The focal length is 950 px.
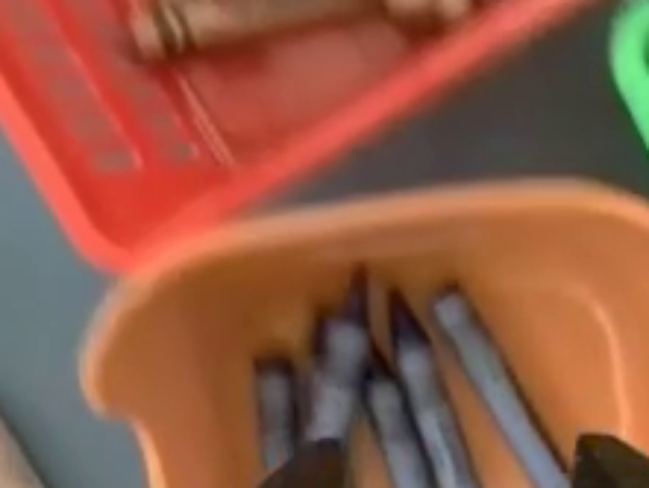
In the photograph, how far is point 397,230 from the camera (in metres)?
0.148

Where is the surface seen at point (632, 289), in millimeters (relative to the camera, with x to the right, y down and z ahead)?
(56, 8, 171)

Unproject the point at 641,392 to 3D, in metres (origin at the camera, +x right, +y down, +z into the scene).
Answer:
(0.063, 0.029, 0.185)

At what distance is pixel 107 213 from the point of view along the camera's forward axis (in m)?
0.159

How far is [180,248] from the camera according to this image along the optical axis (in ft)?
0.490

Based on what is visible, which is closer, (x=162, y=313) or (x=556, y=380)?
(x=162, y=313)

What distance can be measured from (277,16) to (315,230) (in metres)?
0.062

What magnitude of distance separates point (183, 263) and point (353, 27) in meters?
0.073

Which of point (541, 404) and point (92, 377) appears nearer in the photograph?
point (92, 377)

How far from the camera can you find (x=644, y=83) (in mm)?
138

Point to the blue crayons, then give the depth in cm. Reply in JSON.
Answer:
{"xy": [433, 483], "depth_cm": 19.6}

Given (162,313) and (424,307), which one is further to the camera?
(424,307)

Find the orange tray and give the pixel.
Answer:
[609,292]

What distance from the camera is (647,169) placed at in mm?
194

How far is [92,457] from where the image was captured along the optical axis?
21.8cm

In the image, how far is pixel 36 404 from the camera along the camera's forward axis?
8.67 inches

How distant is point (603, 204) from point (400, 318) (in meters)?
0.066

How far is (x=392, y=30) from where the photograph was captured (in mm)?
197

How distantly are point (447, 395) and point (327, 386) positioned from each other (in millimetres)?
25
